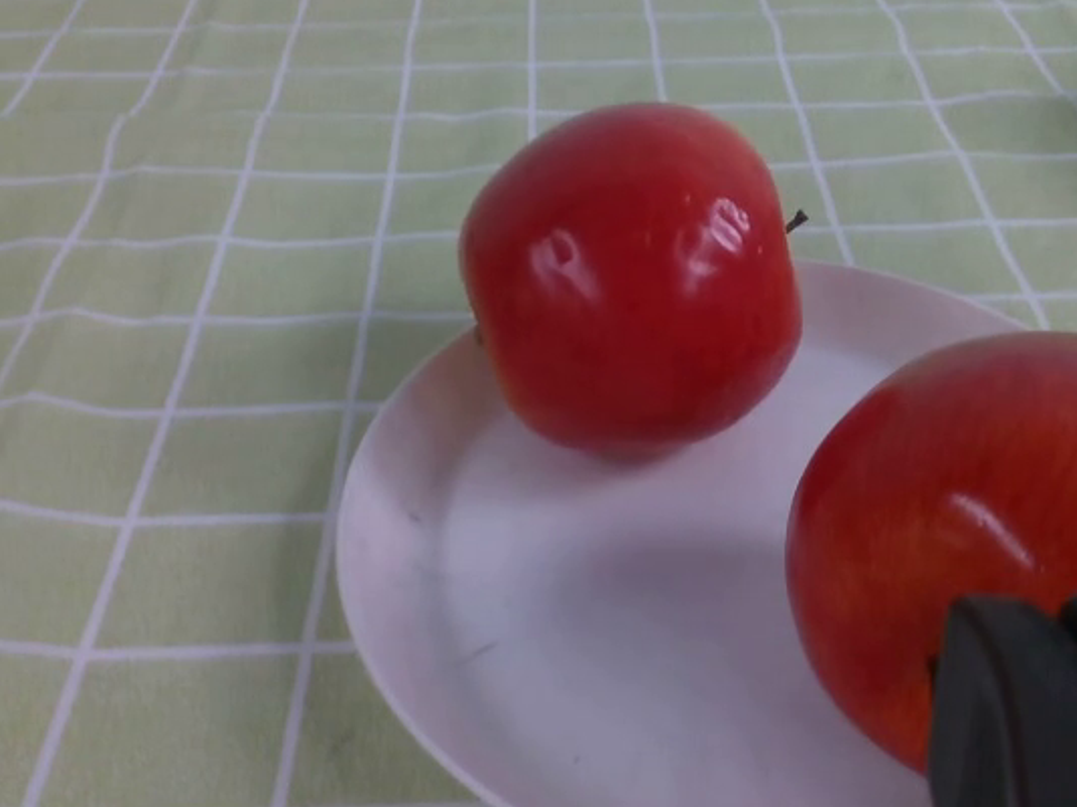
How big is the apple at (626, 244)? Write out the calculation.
True size: about 7.7 cm
Edges: (571, 120), (711, 435)
Size in the image = sqrt((711 - 571)^2 + (435 - 120)^2) = 345 px
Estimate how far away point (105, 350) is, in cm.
34.7
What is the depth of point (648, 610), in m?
0.27
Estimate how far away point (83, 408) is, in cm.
32.8
